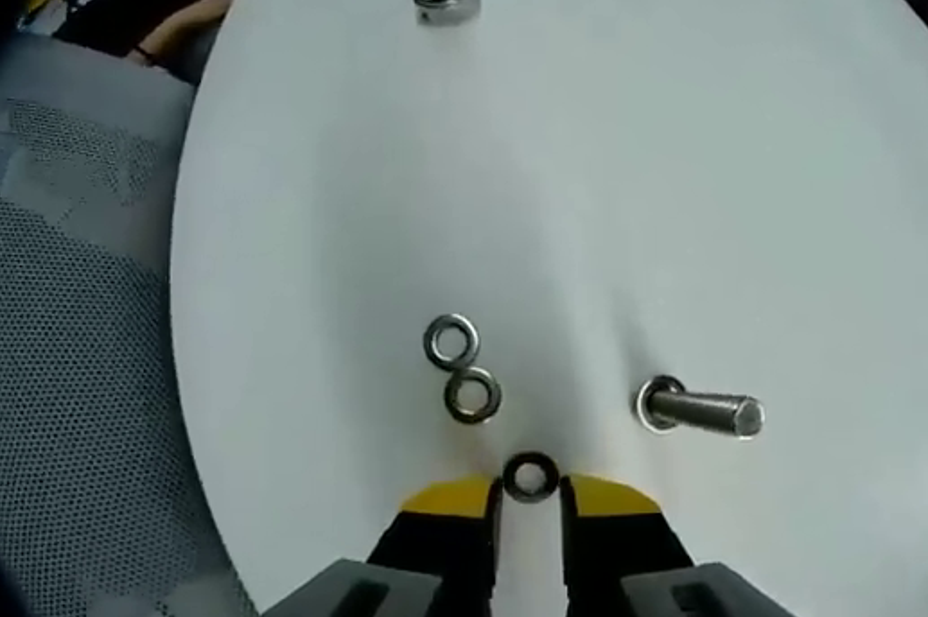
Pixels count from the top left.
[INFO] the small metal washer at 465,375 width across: 0.020 m
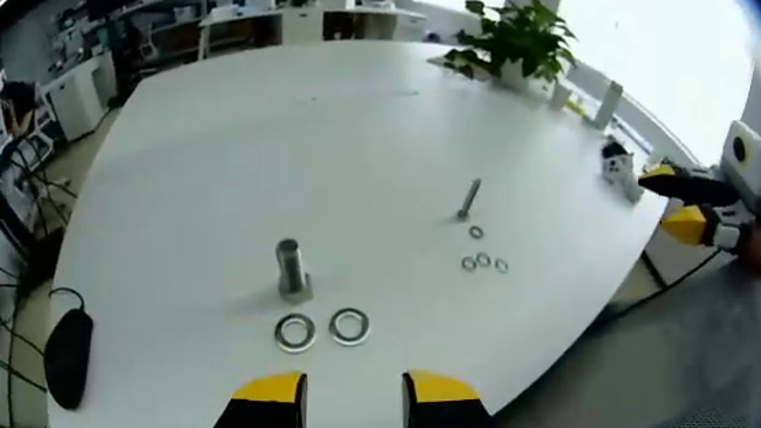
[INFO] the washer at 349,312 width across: 0.034 m
